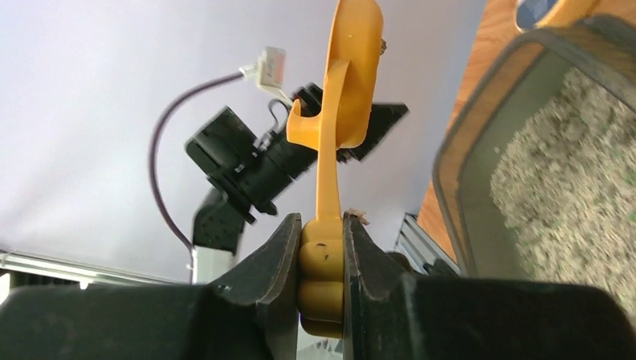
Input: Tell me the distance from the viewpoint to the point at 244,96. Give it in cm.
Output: ~71.0 centimeters
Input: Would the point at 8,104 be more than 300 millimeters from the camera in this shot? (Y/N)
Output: Y
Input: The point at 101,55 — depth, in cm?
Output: ~66.2 centimeters
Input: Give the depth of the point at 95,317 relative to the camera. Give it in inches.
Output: ~1.3 inches
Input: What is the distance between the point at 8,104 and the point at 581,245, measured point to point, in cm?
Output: ~94.9 centimeters
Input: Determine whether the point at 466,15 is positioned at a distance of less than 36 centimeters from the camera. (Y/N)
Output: N
